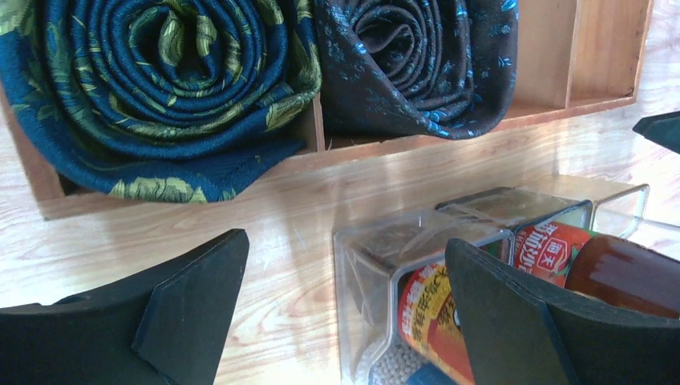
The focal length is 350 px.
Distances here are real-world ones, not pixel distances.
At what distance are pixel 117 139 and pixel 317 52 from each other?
0.066 metres

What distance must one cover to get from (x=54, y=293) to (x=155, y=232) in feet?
0.145

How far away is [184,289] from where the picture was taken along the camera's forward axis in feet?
0.307

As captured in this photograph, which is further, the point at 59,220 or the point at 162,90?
the point at 59,220

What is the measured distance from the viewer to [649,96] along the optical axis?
1.191 ft

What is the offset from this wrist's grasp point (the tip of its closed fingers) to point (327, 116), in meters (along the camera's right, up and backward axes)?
(-0.007, 0.052, 0.005)

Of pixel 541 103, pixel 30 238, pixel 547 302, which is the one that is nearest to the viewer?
pixel 547 302

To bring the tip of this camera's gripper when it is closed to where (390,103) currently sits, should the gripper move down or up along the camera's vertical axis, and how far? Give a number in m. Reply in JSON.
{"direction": "up", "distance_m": 0.049}

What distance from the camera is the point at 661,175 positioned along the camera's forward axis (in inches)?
16.75

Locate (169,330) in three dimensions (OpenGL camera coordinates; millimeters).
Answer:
(-44, -34, -86)

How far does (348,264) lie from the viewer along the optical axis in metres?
0.205

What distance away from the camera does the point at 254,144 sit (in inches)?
4.81

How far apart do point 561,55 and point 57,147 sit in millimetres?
243

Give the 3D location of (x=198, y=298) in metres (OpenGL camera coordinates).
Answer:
(-0.044, -0.031, -0.103)

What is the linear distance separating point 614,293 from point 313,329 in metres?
0.160

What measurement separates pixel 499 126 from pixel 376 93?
0.322 ft

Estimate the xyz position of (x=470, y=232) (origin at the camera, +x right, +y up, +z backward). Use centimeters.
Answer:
(6.7, -1.9, -18.7)

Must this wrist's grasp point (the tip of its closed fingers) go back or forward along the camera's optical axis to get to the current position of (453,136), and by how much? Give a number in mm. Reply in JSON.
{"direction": "back", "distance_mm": 18}

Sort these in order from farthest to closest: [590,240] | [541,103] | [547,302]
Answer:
[541,103], [590,240], [547,302]

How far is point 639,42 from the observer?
0.781 ft

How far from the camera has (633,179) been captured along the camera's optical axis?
1.279 feet

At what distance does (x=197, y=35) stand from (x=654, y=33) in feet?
1.411

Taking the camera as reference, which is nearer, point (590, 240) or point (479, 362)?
point (479, 362)

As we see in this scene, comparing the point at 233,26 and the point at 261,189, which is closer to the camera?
the point at 233,26

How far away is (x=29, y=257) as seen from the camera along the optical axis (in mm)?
136

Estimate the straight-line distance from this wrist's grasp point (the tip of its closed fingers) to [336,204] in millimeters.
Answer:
54

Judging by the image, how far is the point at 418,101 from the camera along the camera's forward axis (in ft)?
0.478
